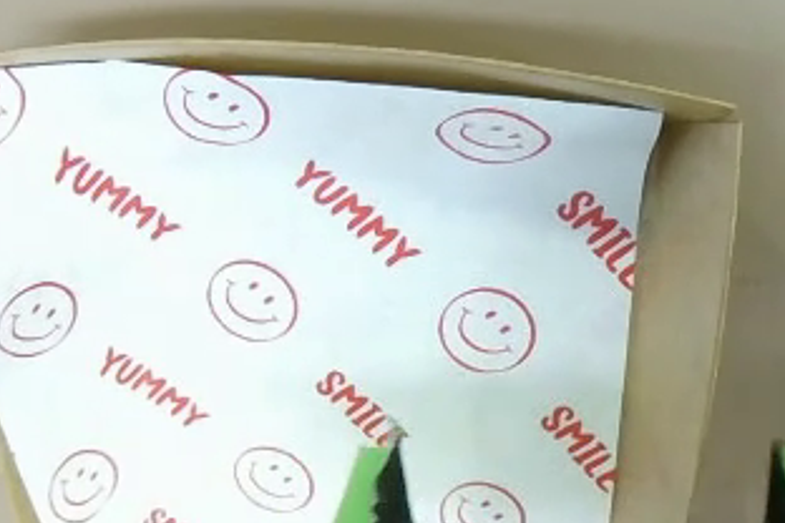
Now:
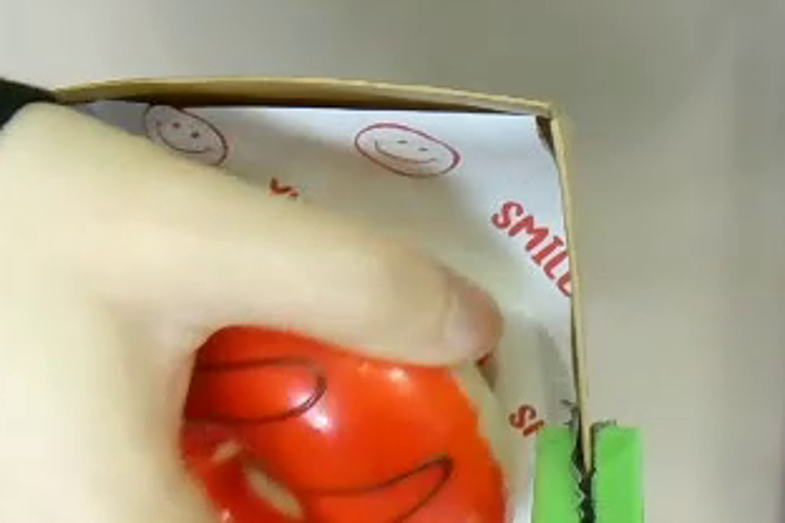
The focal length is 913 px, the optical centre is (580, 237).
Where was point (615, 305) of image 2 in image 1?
[644, 45]
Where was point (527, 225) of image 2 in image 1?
moved
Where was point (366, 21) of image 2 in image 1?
out of view
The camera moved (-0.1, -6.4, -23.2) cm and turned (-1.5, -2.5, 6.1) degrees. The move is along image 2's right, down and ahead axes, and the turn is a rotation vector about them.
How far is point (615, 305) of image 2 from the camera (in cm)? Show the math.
In image 1: (644, 45)
Lens distortion: small
Without the rotation = (644, 45) rotated by (1.5, 2.5, -6.1) degrees = (662, 11)
Disparity in y = 11 - 305 = -294 px
Pixels from centre = 11 - 237 = -226 px
Depth = (focal length · move down - pixels from centre · move ahead) / disparity = (913 · (-6.4) - (-226) · (-23.2)) / (-294) = (-5843.2 - 5243.2) / (-294) = -11086.4 / (-294) = 37.7 cm
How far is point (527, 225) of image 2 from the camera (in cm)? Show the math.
In image 1: it moved, so can't triangulate
Depth by eye ≈ 14.8 cm
